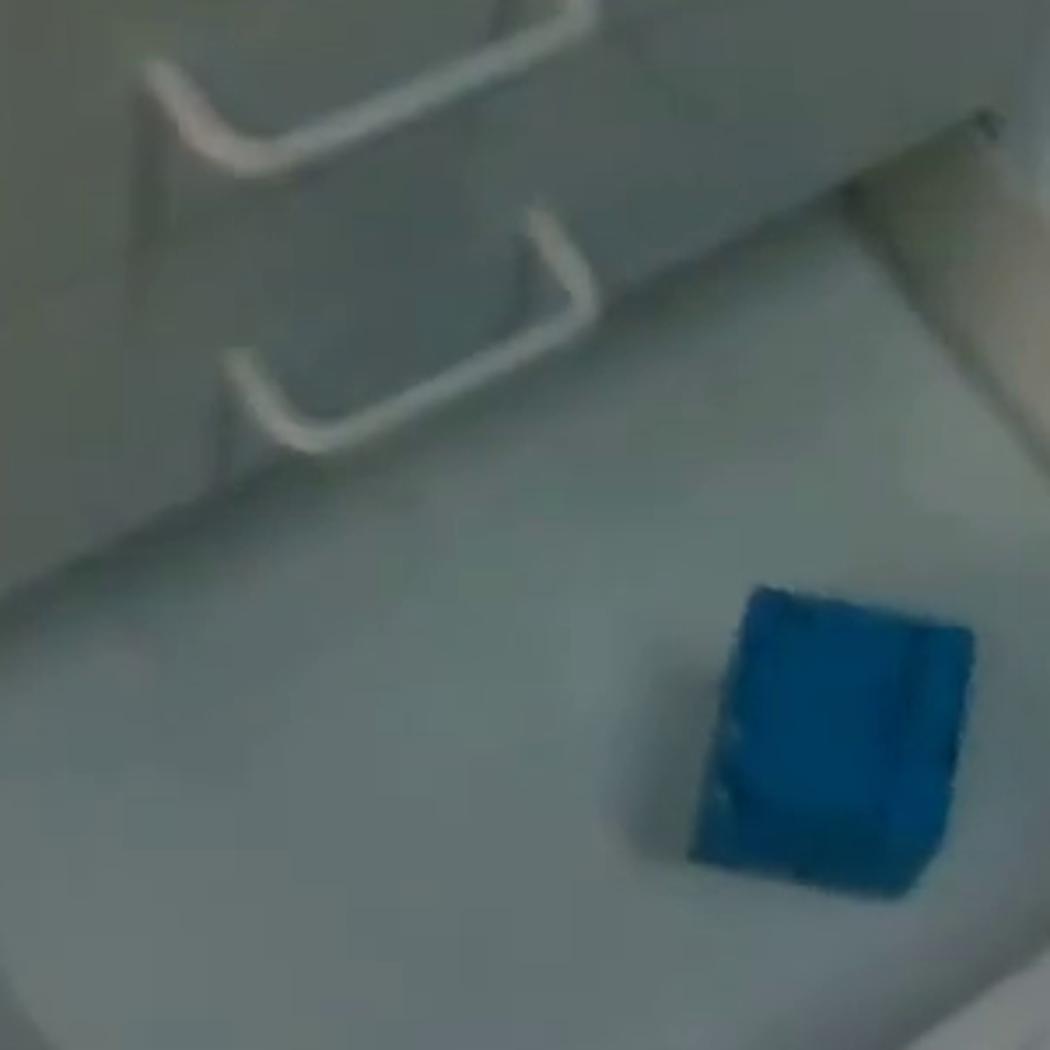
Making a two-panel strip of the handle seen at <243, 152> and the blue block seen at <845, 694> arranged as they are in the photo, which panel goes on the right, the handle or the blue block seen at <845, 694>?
the blue block
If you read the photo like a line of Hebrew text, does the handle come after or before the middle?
after
